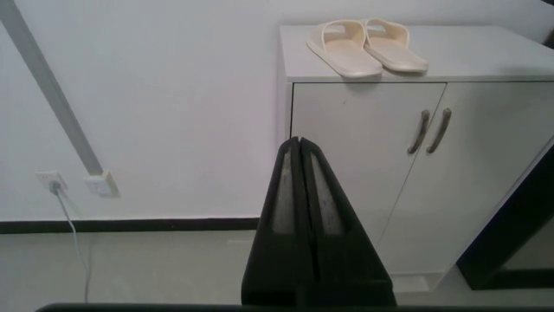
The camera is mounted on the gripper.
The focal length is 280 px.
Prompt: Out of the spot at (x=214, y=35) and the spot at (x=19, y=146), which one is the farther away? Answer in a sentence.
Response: The spot at (x=19, y=146) sits farther back.

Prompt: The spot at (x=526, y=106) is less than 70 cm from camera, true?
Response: yes

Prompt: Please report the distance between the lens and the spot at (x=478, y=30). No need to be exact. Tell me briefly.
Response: Estimated at 57 cm.

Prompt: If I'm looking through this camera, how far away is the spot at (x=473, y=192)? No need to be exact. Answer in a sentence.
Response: The spot at (x=473, y=192) sits about 55 cm away.

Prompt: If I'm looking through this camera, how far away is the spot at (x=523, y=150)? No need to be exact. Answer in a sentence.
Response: The depth is 49 cm.

